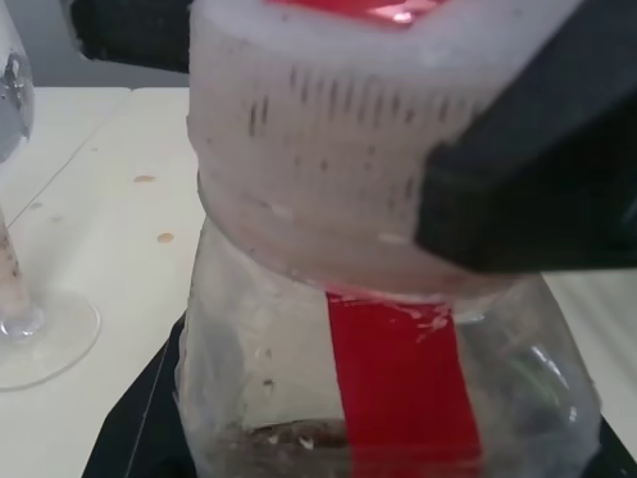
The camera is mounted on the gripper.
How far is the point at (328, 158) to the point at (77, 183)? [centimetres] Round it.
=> About 37 cm
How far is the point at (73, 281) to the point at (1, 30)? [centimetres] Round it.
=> About 15 cm
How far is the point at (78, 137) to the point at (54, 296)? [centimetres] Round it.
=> About 24 cm
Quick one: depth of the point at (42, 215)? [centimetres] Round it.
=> About 34 cm
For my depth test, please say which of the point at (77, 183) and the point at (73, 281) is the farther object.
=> The point at (77, 183)
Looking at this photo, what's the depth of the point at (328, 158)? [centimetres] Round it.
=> About 6 cm
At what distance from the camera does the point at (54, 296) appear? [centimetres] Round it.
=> About 27 cm
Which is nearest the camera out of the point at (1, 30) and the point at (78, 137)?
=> The point at (1, 30)
